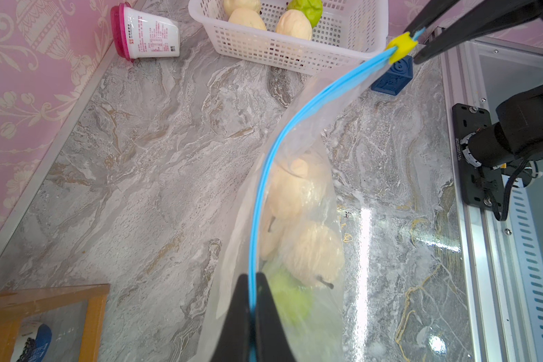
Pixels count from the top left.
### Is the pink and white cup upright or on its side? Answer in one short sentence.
The cup is lying on its side.

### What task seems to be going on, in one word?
Bagging

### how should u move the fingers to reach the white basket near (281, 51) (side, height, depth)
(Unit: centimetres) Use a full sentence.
Reaching the white basket near (281, 51) means the fingers travel 5.6 cm to the right, 5.2 cm up and 40.5 cm forward.

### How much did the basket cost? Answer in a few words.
Can't tell from the photo.

